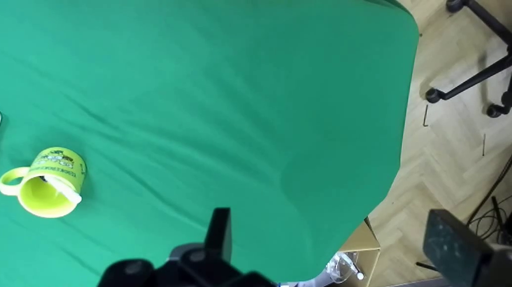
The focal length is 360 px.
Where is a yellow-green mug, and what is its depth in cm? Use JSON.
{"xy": [57, 163], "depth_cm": 59.9}
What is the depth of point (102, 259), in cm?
79.8
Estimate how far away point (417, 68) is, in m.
1.63
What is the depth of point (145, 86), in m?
0.62
